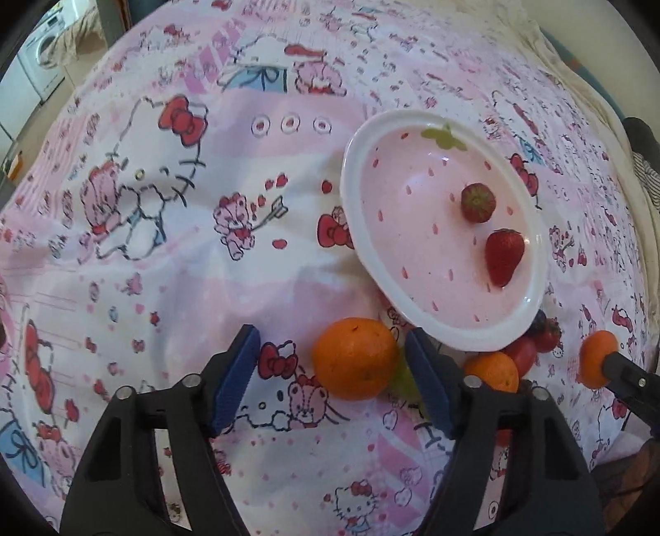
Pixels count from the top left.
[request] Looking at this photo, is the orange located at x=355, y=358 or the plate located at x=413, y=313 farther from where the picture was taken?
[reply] The plate is farther.
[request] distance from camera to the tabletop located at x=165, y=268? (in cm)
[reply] About 11.5 cm.
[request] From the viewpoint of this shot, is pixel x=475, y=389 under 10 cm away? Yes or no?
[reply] yes
